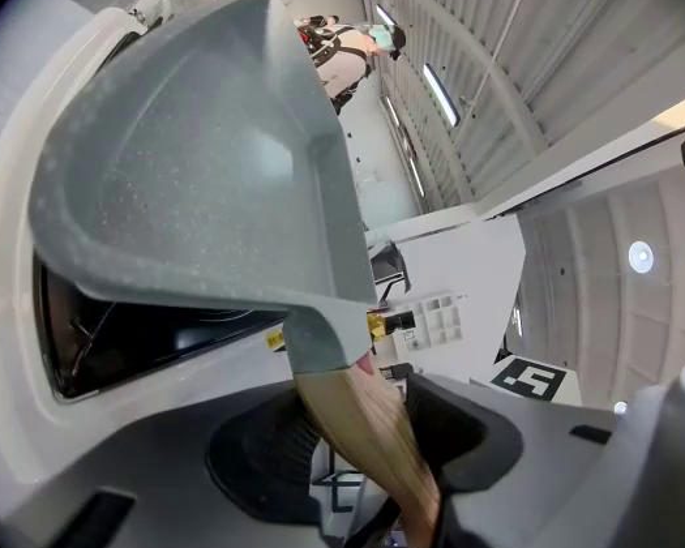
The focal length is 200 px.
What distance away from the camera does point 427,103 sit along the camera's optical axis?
3073 mm

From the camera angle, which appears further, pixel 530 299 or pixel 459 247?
pixel 530 299

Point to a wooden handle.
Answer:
(367,436)

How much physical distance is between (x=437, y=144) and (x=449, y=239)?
83.91 inches

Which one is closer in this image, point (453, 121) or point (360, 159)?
point (453, 121)

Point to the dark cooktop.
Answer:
[119,329]

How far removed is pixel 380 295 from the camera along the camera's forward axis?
8.265ft

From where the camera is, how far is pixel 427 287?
3.444 m

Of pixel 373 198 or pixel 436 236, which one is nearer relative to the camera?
pixel 436 236

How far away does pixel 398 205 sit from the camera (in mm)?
5512

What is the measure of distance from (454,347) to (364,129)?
22.287 ft

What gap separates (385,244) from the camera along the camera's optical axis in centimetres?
246.1

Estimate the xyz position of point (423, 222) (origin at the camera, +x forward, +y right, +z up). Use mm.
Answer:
(2693, 1171, 769)

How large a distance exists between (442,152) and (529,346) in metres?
8.042

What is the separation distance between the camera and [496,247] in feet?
10.367

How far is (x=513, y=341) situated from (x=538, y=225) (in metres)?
4.918

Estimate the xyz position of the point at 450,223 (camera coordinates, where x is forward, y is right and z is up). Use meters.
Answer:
(2.618, 1.587, 0.764)

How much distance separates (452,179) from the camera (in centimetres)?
344.9

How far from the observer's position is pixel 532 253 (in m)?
4.736
